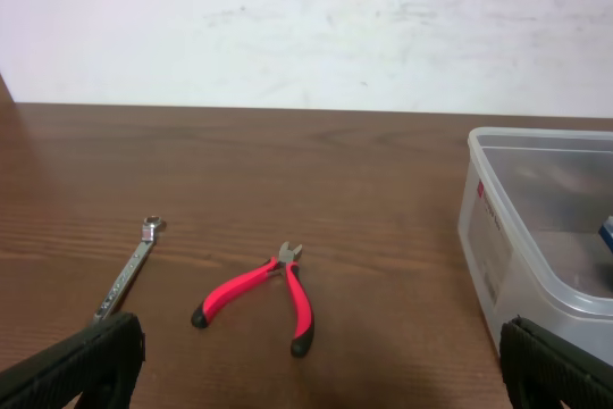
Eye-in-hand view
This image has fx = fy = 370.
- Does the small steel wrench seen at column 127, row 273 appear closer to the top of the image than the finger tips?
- yes
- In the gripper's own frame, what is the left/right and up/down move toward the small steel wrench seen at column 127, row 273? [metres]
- 0.158m left; 0.109m down
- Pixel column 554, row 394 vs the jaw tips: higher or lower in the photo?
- lower
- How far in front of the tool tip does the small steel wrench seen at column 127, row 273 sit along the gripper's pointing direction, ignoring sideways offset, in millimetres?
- 172mm
